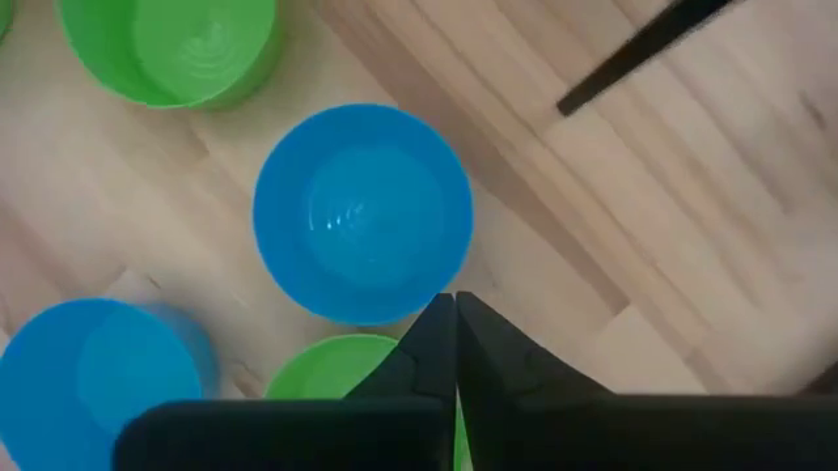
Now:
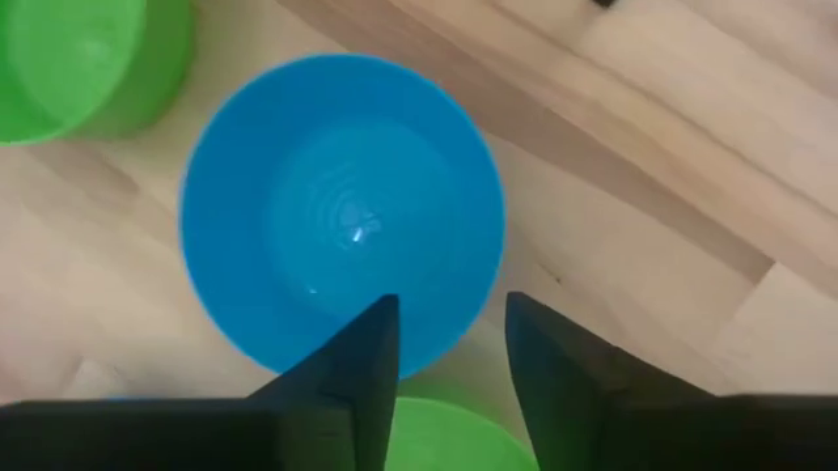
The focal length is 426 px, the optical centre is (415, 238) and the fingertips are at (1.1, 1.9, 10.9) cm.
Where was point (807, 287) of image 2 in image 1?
[645, 322]
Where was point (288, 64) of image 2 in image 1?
[358, 105]
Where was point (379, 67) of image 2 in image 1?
[413, 123]
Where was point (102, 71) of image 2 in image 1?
[199, 60]
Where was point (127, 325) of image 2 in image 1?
[170, 250]
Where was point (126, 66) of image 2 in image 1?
[241, 75]
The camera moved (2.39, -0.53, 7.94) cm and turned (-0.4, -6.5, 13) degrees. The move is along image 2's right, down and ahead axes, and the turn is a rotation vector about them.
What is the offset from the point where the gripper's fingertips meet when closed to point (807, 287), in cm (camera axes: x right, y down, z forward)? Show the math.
Match in image 1: (645, 322)
Lens distortion: small
Without the rotation = (645, 322) rotated by (0.4, 6.5, -13) degrees = (725, 262)
Disparity in x = 725 - 807 = -82 px
Pixels from centre = 725 - 415 = 310 px
Depth = (focal length · move right - pixels from centre · move ahead) / disparity = (426 · 2.39 - 310 · 7.94) / (-82) = (1018.14 - 2461.4) / (-82) = -1443.26 / (-82) = 17.6 cm
Right of the camera ≈ 16.4 cm
Down from the camera ≈ 2.0 cm
From the fingertips = (right, down, depth) - fingertips = (16.4, 2.0, 17.6) - (1.1, 1.9, 10.9) = (15.3, 0.1, 6.7) cm
Between the fingers? no
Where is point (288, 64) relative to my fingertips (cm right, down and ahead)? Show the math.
Match in image 1: (358, 105)
Lens distortion: small
Without the rotation = (358, 105) rotated by (0.4, 6.5, -13) degrees = (378, 114)
Disparity in x = 378 - 288 = 90 px
Pixels from centre = 378 - 415 = -37 px
Depth = (focal length · move right - pixels from centre · move ahead) / disparity = (426 · 2.39 - (-37) · 7.94) / 90 = (1018.14 - (-293.78)) / 90 = 1311.92 / 90 = 14.6 cm
Right of the camera = (x - centre x) · depth / focal length = (288 - 415) · 14.6 / 426 = -4.4 cm
Down from the camera = (y - centre y) · depth / focal length = (64 - 238) · 14.6 / 426 = -6.0 cm
From the fingertips = (right, down, depth) - fingertips = (-4.4, -6.0, 14.6) - (1.1, 1.9, 10.9) = (-5.5, -7.9, 3.7) cm
Between the fingers? no
